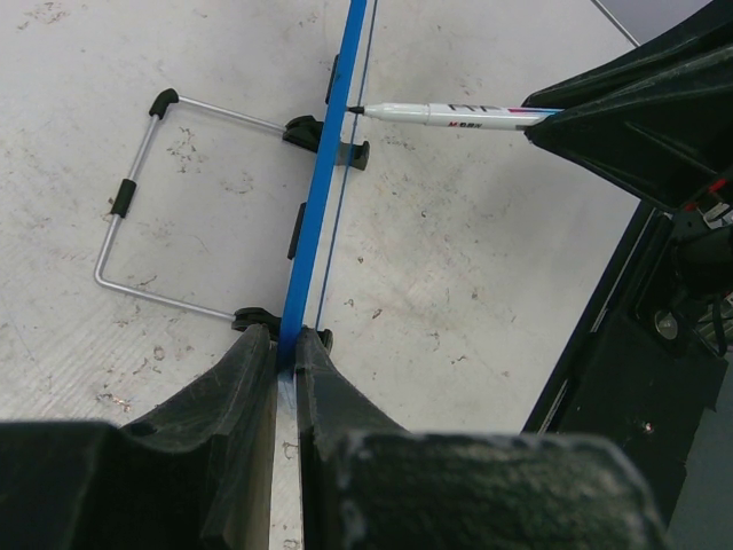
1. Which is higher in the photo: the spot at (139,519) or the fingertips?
In the photo, the fingertips appear higher than the spot at (139,519).
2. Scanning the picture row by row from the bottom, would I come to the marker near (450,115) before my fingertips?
No.
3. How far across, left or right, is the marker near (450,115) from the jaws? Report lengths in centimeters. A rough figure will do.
Roughly 7 centimeters right.
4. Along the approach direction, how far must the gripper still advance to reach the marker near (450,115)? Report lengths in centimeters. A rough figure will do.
Around 12 centimeters to go.
